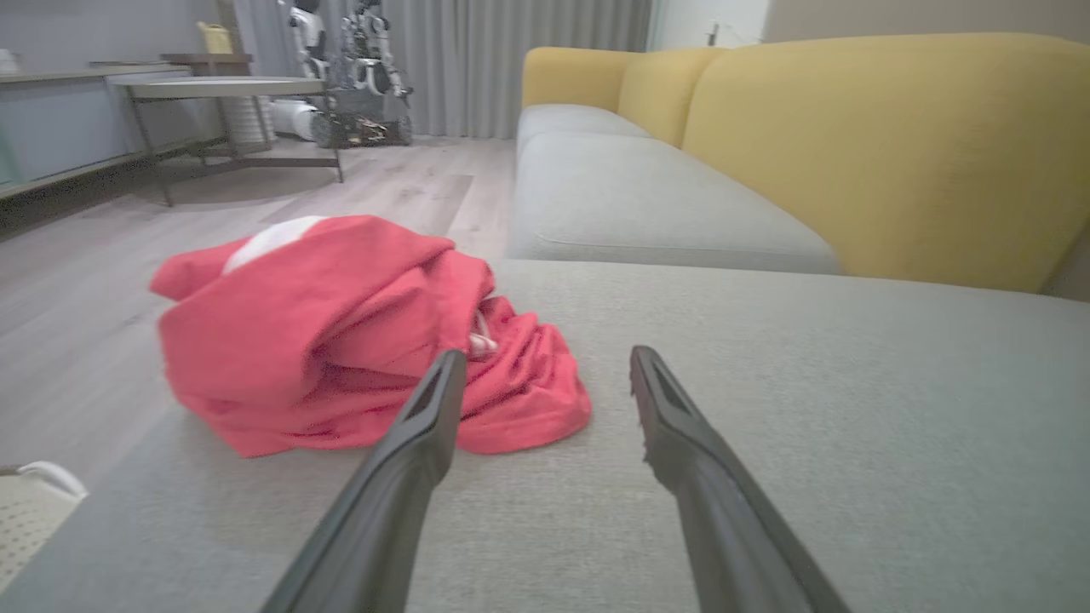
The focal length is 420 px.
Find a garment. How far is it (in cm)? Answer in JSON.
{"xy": [341, 333], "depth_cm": 20.4}
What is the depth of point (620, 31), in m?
3.235
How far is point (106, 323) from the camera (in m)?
0.959
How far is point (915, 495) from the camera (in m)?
0.227
